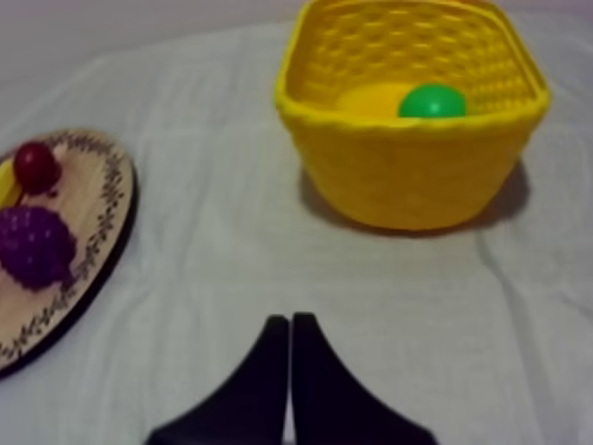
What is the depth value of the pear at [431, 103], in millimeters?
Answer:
350
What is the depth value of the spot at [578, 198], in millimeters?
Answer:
326
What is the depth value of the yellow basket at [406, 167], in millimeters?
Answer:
264
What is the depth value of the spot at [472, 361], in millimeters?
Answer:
256
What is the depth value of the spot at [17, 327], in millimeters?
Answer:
306
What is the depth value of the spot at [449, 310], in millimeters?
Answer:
281
